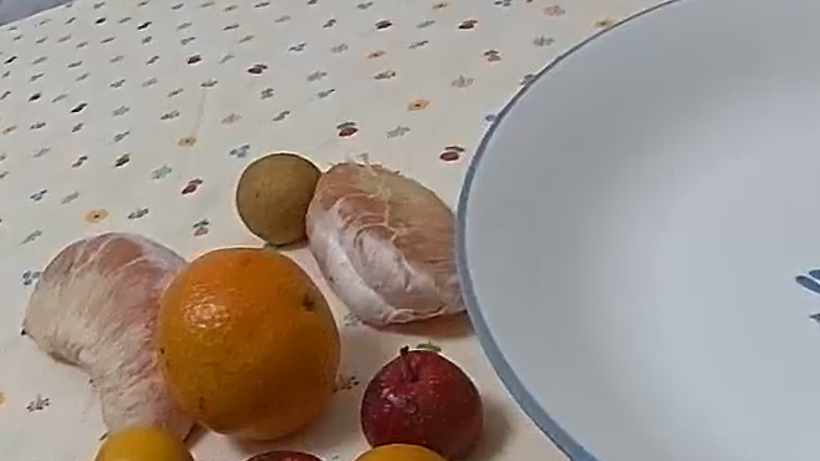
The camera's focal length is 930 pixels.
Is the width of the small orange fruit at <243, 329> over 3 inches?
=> Nope
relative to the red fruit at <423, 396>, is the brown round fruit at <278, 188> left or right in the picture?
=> Left
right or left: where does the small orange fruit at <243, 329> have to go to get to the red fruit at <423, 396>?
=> Right
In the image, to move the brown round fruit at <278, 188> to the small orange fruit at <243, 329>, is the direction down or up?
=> Down
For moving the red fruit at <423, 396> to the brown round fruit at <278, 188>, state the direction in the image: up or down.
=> Up
